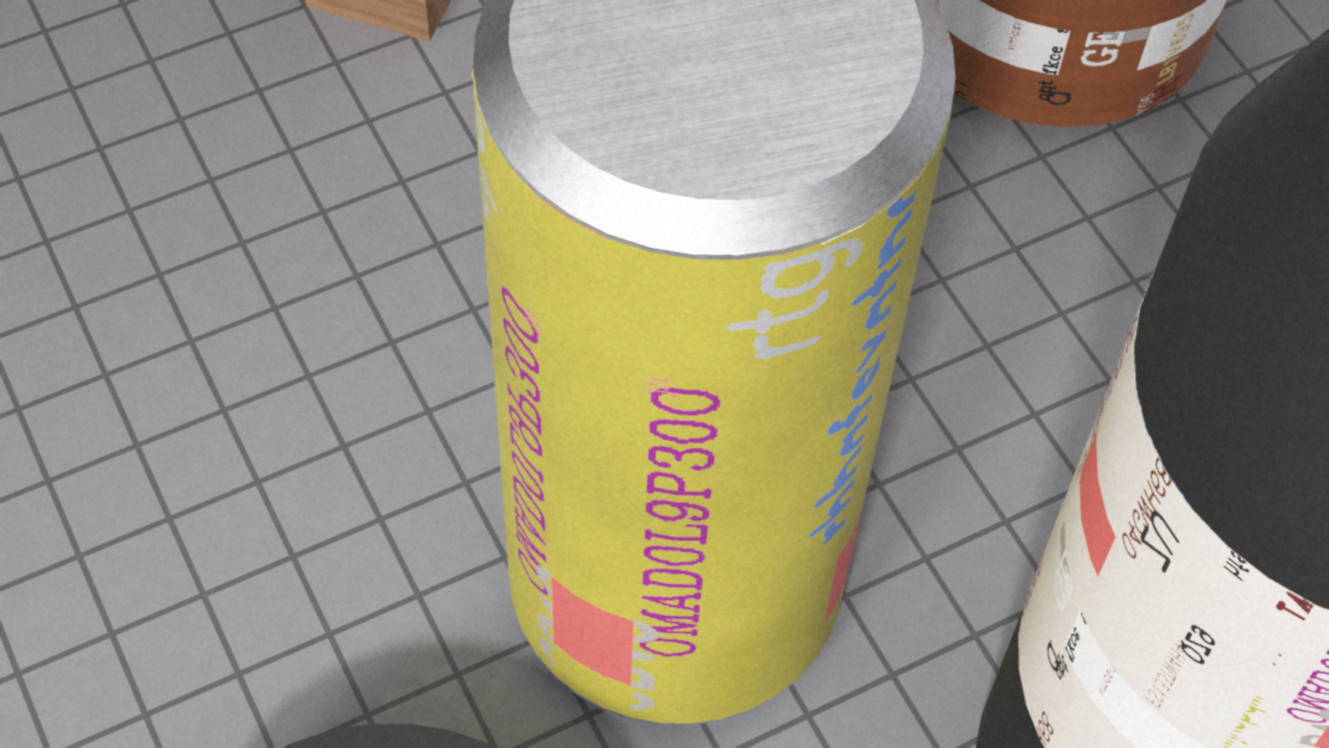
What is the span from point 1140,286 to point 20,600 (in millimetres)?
196

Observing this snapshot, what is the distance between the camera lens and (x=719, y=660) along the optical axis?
0.313 metres

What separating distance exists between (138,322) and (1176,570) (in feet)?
0.660

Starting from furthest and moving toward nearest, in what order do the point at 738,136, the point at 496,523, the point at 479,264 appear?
the point at 479,264
the point at 496,523
the point at 738,136

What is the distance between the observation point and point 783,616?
30.9cm

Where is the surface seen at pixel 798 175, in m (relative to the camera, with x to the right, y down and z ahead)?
(0.014, -0.021, 0.226)

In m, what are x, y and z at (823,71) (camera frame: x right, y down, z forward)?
(0.017, -0.032, 0.234)

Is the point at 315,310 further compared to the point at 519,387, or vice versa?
the point at 315,310

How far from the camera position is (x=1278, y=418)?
0.679ft

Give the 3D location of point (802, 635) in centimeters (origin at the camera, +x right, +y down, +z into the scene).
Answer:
(2.0, 3.9, 32.2)

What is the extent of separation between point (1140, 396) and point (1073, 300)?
148 mm

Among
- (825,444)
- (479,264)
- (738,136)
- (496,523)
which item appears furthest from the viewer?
(479,264)

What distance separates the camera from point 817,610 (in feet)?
1.047

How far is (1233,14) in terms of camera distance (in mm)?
416

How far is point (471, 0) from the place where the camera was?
41.3cm

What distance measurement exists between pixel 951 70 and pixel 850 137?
0.018 meters

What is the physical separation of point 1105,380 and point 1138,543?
0.434 feet

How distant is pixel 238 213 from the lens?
1.265 feet

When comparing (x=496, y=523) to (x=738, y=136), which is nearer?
(x=738, y=136)

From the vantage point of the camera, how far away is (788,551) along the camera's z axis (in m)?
0.291

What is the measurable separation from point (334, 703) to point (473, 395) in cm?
5.9

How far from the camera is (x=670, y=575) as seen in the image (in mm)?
289
